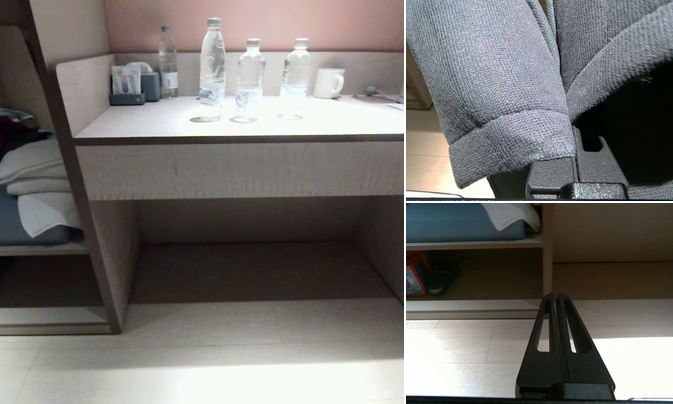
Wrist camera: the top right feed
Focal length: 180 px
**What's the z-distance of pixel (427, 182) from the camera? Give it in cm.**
~72.8 centimetres

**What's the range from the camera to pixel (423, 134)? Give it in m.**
~0.884 metres

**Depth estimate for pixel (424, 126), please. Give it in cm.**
~91.8 centimetres

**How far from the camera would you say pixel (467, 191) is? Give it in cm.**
~70.0 centimetres

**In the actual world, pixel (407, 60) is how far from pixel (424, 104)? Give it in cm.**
~24.4 centimetres

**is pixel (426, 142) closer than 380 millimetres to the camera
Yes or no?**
No

